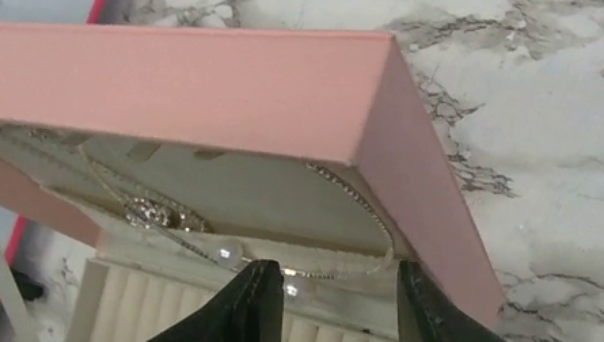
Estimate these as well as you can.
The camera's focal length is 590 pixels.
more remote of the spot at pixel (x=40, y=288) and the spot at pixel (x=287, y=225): the spot at pixel (x=40, y=288)
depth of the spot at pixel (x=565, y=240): 301 millimetres
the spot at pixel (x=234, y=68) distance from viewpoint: 119 millimetres
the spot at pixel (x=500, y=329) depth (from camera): 307 millimetres
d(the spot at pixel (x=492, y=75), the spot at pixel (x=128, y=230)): 221 millimetres
